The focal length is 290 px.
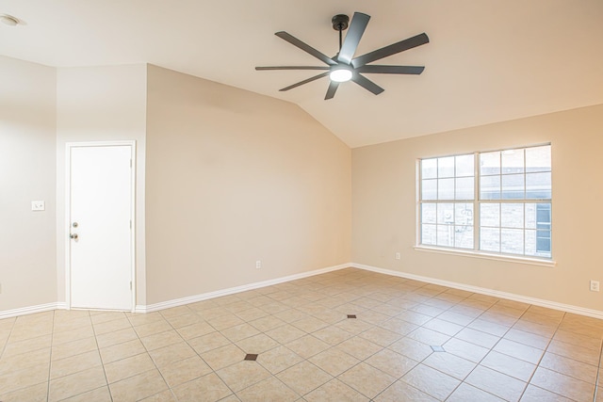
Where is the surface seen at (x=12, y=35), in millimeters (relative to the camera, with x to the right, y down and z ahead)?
(-2902, -1667, 2953)

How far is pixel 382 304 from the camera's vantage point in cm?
391

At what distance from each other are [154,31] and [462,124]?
13.9 ft

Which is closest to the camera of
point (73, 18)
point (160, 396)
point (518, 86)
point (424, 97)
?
point (160, 396)

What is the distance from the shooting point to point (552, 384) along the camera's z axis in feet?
7.30

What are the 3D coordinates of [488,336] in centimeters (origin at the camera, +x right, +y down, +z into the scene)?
(192, 139, 301)

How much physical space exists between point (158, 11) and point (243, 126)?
199cm

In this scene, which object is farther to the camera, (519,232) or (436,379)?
(519,232)

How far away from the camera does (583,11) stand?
8.13ft

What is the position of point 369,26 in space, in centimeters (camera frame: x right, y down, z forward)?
(65, -166, 280)

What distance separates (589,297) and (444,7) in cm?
374

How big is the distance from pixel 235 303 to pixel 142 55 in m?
3.27

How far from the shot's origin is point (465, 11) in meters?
2.58

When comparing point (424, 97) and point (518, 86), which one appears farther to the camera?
point (424, 97)

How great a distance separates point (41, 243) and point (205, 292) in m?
2.05

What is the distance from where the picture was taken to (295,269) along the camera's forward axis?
5.18 meters

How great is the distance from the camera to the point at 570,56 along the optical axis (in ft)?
9.77

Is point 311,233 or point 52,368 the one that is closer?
point 52,368

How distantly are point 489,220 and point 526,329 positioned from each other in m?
1.75

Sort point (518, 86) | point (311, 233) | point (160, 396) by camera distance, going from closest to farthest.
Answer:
point (160, 396)
point (518, 86)
point (311, 233)

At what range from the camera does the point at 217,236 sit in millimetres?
4219

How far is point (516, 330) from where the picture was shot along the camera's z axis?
313cm

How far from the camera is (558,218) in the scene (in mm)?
3744
